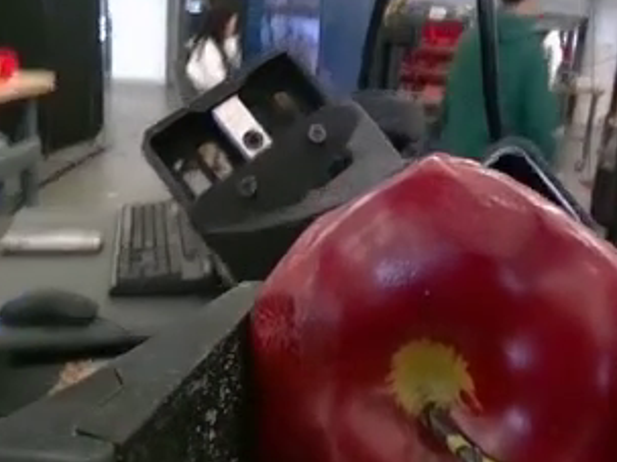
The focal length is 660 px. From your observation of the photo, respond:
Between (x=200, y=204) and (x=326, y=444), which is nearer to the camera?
(x=326, y=444)

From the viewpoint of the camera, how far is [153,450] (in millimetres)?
70

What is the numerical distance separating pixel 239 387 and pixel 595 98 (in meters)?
5.48

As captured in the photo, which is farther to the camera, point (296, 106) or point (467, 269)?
point (296, 106)

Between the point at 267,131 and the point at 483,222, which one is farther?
the point at 267,131

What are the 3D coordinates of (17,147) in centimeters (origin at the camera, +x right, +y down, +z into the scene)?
(-132.6, -38.9, 319.8)

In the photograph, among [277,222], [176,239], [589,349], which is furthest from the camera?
[176,239]

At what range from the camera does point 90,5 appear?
15.277 feet

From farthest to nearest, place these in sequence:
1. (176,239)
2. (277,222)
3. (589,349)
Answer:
(176,239), (277,222), (589,349)

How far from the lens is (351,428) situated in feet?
0.28

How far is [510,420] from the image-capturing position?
80 millimetres

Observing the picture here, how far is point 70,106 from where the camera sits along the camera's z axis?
4.52 m

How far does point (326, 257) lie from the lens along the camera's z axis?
0.09 meters

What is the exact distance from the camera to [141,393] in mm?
71

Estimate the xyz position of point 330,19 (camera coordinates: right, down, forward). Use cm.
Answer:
(3.9, -34.2, 105.3)

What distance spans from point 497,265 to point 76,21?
4.86m

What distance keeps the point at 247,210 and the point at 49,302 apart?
0.83 meters

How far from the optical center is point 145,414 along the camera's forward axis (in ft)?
0.22

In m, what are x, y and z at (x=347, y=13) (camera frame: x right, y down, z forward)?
(0.062, -0.335, 1.000)

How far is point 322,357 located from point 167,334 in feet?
0.07

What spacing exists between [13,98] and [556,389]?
3373 mm

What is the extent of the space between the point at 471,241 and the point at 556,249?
0.038 ft

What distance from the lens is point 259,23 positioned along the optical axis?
1.38 m
